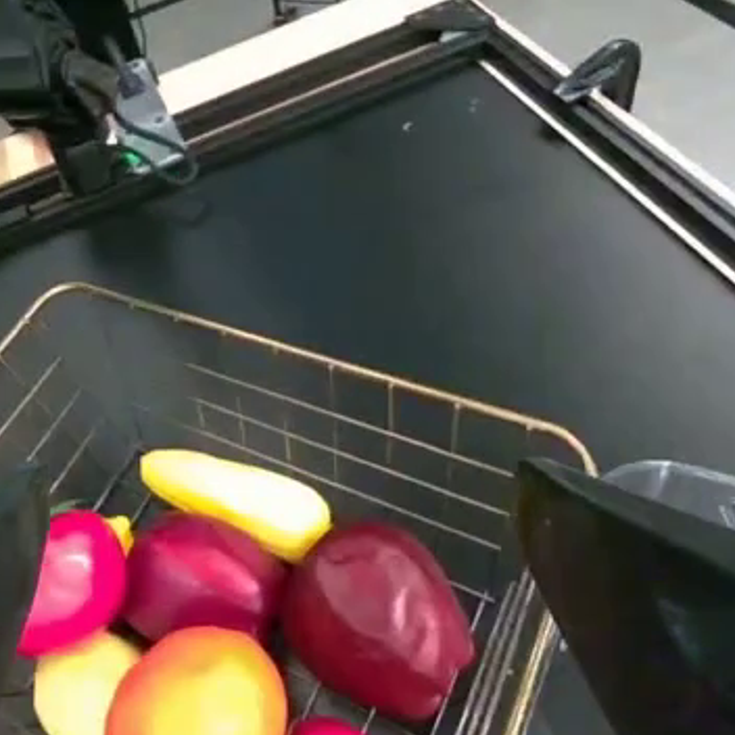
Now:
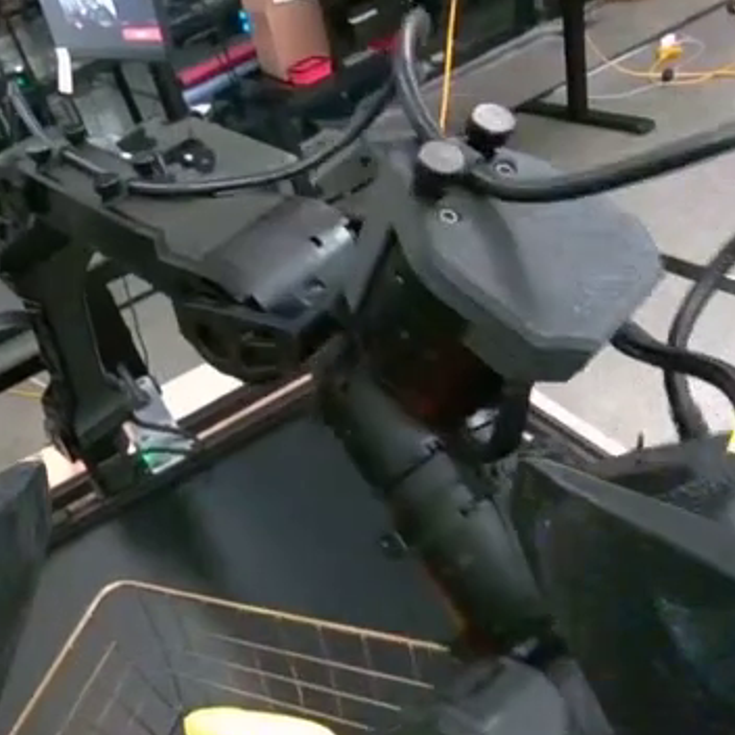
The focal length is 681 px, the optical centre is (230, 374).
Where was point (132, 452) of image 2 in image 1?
[113, 144]
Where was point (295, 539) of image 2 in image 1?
[304, 269]
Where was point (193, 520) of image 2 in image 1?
[179, 235]
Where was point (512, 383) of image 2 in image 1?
moved
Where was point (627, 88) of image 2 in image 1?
out of view
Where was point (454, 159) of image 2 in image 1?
moved
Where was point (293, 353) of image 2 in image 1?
moved
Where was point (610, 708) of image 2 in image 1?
on the gripper
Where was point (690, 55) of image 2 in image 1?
out of view
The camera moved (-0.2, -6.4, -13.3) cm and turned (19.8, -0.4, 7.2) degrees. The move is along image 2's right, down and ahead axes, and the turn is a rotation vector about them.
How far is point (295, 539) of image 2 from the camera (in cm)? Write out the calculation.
In image 1: (304, 269)
Lens distortion: small
Without the rotation = (304, 269) rotated by (-19.8, 0.4, -7.2) degrees = (310, 497)
Shift in y = 497 - 539 = -42 px
Pixels from centre = 497 - 374 = 123 px
Depth = (focal length × move down - pixels from centre × move ahead) / shift = (681 × (-6.4) - 123 × (-13.3)) / (-42) = (-4358.4 - (-1635.9)) / (-42) = -2722.5 / (-42) = 64.8 cm
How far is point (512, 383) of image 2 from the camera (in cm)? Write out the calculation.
In image 1: it moved, so can't triangulate
Depth by eye ≈ 20.2 cm
